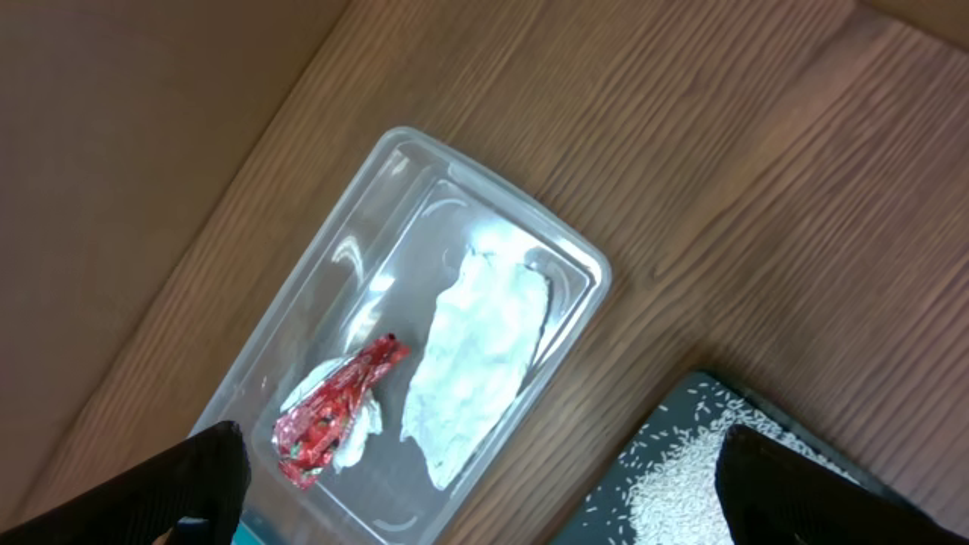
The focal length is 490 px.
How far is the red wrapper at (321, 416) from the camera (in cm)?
38.5
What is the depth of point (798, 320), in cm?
36.2
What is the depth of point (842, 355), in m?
0.353
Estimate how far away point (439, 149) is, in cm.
33.2
